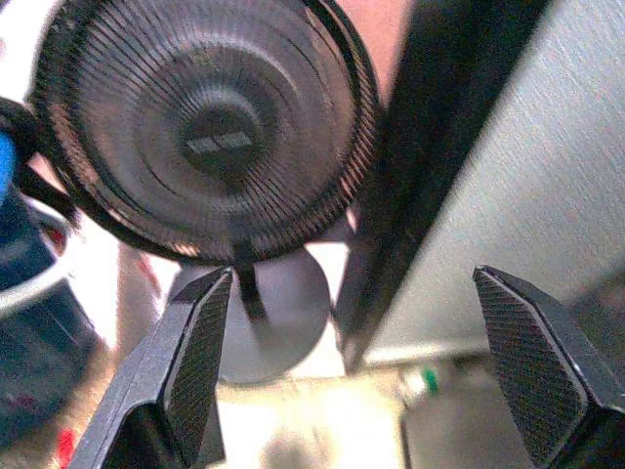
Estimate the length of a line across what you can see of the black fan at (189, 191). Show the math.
Actual size ≈ 30.8 cm
Endpoints: (69, 191), (356, 191)
Size in pixels = 356 − 69 = 287 px
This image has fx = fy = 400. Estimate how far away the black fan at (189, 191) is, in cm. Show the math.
Depth = focal length × actual size / size in pixels = 400 × 30.8 / 287 = 42.9 cm
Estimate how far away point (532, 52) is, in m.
0.248
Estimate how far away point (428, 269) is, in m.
0.465
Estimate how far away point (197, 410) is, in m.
0.083
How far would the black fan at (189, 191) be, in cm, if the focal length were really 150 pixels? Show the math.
Depth = focal length × actual size / size in pixels = 150 × 30.8 / 287 = 16.1 cm
